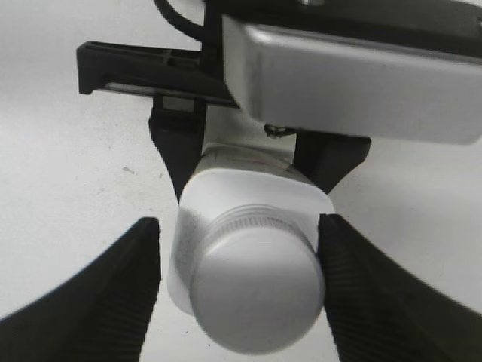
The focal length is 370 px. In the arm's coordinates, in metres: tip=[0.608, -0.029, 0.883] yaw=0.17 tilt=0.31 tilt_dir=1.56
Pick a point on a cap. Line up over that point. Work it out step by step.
Cap: at (256, 289)
Going straight down, the gripper lands at: (239, 244)
Gap right in the image ~ 0.002 m
Gap up in the image ~ -0.004 m
Image right, in the arm's axes = (cos(yaw), sin(yaw)) = (cos(0.17), sin(0.17)) = (0.986, 0.169)
Image up, in the arm's axes = (-sin(yaw), cos(yaw)) = (-0.169, 0.986)
Move = gap right * image right + gap up * image up = 0.002 * (0.986, 0.169) + (-0.004) * (-0.169, 0.986) = (0.003, -0.004) m
Goal = tip + move = (0.608, -0.029) + (0.003, -0.004) = (0.611, -0.033) m
Distance to move = sqrt(0.003**2 + (-0.004)**2) = 0.005 m
Lined up to begin with (within 0.02 m)? 0.005 < 0.02, so yes
